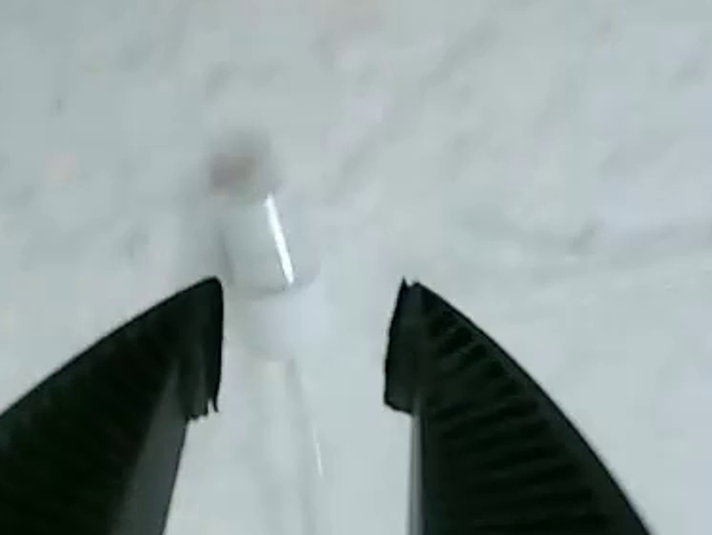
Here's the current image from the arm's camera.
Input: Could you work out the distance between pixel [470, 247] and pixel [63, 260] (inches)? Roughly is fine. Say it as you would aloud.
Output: Five inches.
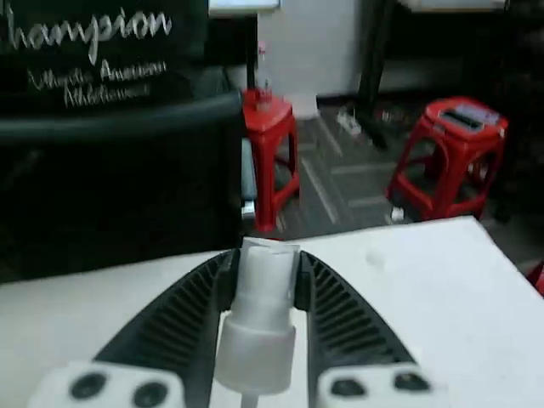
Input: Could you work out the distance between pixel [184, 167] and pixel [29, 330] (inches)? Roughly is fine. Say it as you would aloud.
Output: Eleven inches.
